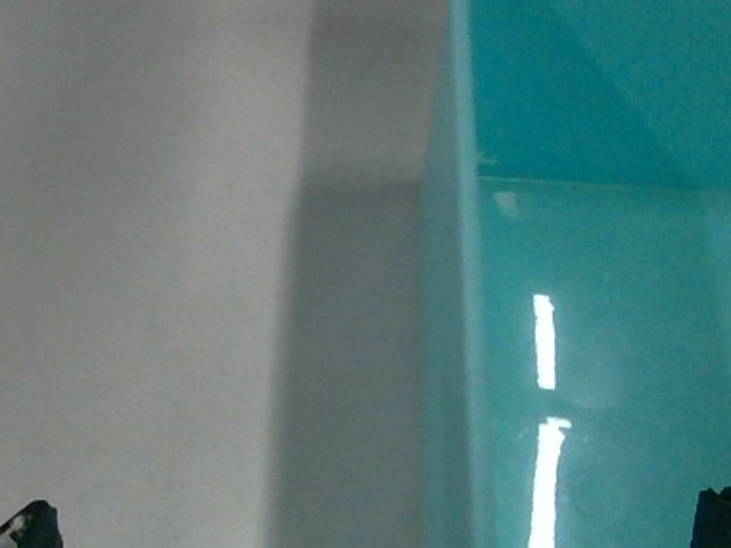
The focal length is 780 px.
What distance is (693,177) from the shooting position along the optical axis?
27.3 cm

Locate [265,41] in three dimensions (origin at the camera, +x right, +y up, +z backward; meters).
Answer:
(-0.040, 0.091, -0.312)

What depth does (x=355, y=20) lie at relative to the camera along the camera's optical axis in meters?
0.32

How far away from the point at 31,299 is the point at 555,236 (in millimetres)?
172

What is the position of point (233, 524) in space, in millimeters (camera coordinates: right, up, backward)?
(-37, -71, -212)

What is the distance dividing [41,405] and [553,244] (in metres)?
0.17

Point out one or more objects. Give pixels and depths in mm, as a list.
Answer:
- turquoise bin (687, 449): 233 mm

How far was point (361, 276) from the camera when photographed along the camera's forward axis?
25.9 centimetres

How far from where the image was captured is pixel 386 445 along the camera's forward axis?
0.23 m

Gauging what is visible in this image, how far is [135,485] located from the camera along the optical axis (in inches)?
8.32

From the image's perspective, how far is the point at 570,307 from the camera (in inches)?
9.89

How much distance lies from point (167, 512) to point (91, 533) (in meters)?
0.02

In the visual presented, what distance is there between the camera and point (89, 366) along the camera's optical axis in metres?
0.23

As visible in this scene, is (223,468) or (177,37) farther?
(177,37)

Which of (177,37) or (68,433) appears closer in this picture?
(68,433)

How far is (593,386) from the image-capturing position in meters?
0.24
